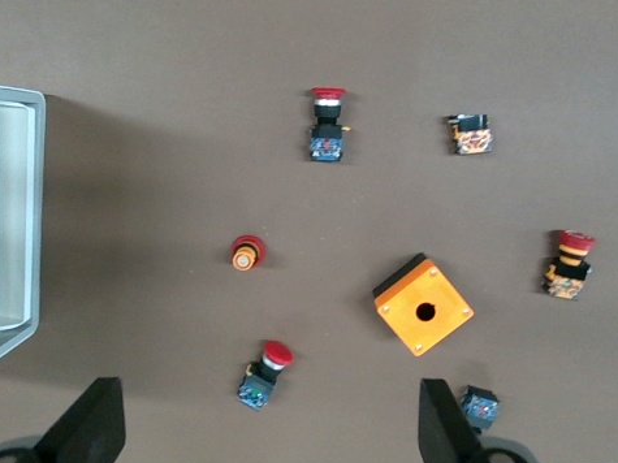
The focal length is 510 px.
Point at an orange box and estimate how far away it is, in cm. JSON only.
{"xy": [418, 302], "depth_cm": 53.5}
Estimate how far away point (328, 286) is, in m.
0.599
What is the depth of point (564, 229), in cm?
58.3
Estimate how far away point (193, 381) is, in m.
0.622
